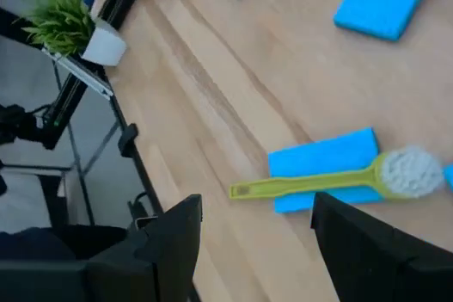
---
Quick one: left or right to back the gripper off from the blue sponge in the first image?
Left.
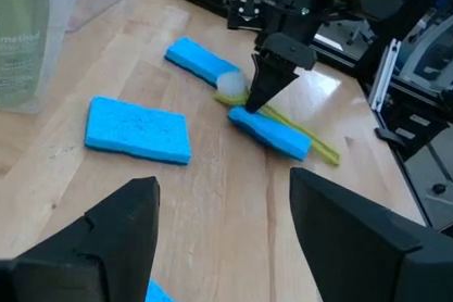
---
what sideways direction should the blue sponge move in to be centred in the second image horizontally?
Right.
